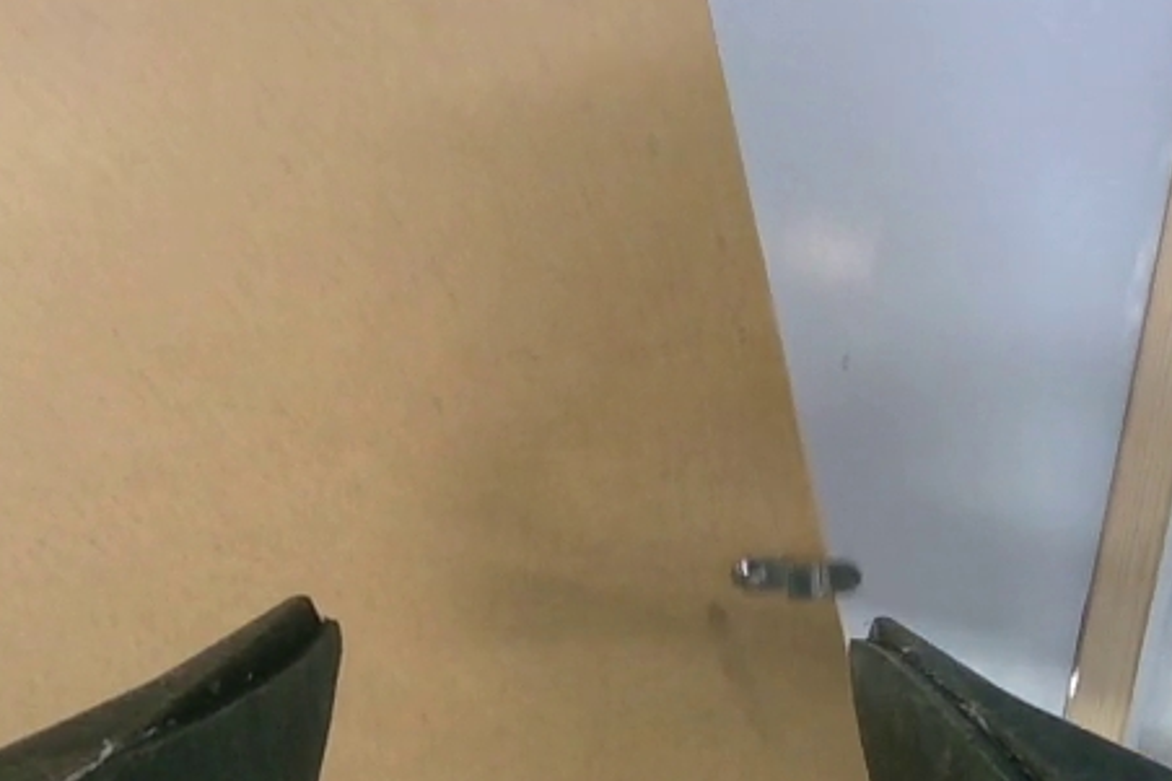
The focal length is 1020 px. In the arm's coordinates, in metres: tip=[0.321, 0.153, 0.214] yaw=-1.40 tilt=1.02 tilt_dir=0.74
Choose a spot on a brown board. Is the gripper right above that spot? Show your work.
Brown board: pixel (276, 240)
Spot straight below the gripper: (750, 605)
Error right in the picture: about -0.053 m
Error up in the picture: about 0.064 m
Picture right, in the arm's axes = (cos(yaw), sin(yaw)) = (cos(-1.40), sin(-1.40)) = (0.170, -0.985)
Picture up, in the arm's axes = (-sin(yaw), cos(yaw)) = (0.985, 0.170)
Move = error right * picture right + error up * picture up = -0.053 * (0.170, -0.985) + 0.064 * (0.985, 0.170) = (0.054, 0.063) m
Goal = tip + move = (0.321, 0.153) + (0.054, 0.063) = (0.375, 0.216) m
Distance to move = sqrt(0.054^2 + 0.063^2) = 0.083 m
Lined up (within 0.02 m)? 0.083 >= 0.02, so no
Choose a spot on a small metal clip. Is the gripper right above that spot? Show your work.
Small metal clip: pixel (807, 579)
Spot straight below the gripper: (750, 605)
Error right in the picture: about 0.009 m
Error up in the picture: about 0.006 m
Picture right, in the arm's axes = (cos(yaw), sin(yaw)) = (cos(-1.40), sin(-1.40)) = (0.170, -0.985)
Picture up, in the arm's axes = (-sin(yaw), cos(yaw)) = (0.985, 0.170)
Move = error right * picture right + error up * picture up = 0.009 * (0.170, -0.985) + 0.006 * (0.985, 0.170) = (0.007, -0.008) m
Goal = tip + move = (0.321, 0.153) + (0.007, -0.008) = (0.328, 0.145) m
Distance to move = sqrt(0.007^2 + (-0.008)^2) = 0.011 m
Lined up (within 0.02 m)? 0.011 < 0.02, so yes
